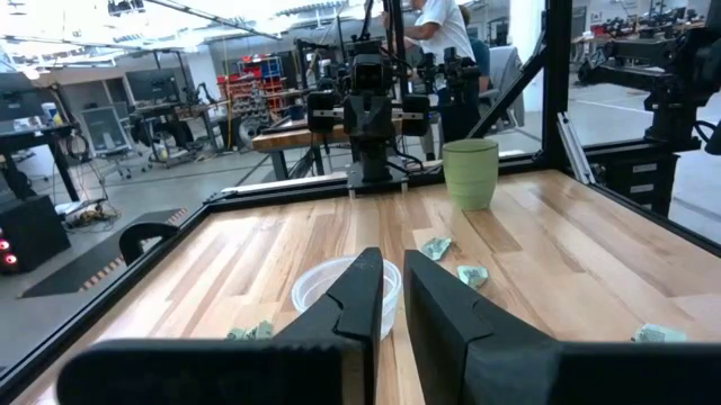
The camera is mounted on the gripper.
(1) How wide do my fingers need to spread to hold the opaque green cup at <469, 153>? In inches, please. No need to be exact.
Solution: 3 in.
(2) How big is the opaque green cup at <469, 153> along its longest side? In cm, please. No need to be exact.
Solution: 12 cm.
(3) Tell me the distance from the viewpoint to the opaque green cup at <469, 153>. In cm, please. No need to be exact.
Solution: 57 cm.
